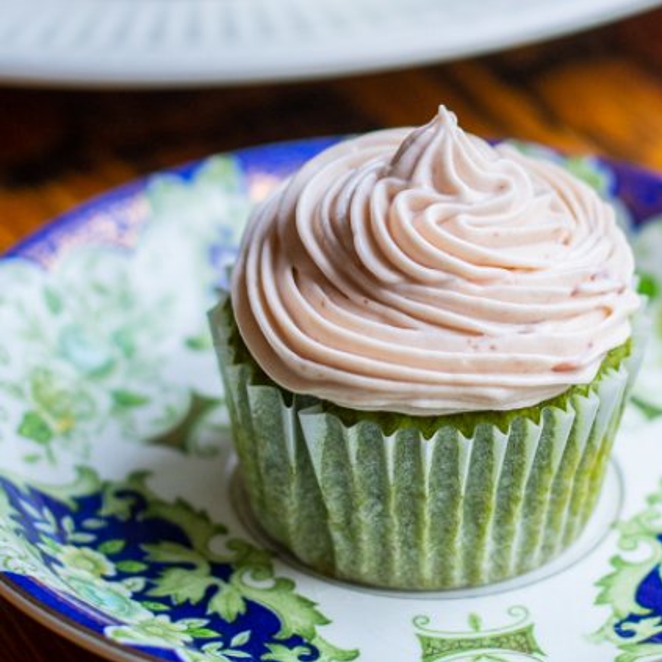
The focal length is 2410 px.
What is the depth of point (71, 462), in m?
0.414
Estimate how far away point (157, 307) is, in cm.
45.1
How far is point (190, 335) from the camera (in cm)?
44.8
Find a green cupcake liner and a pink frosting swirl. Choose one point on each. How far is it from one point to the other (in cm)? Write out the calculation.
Green cupcake liner: pixel (420, 478), depth ≈ 38.3 cm
Pink frosting swirl: pixel (432, 277), depth ≈ 37.9 cm
Gap across the image ≈ 3.2 cm
Depth gap = 38.3 - 37.9 = 0.4 cm
Total distance = sqrt(gap across the image^2 + depth gap^2) = sqrt(3.2^2 + 0.4^2) = 3.2 cm
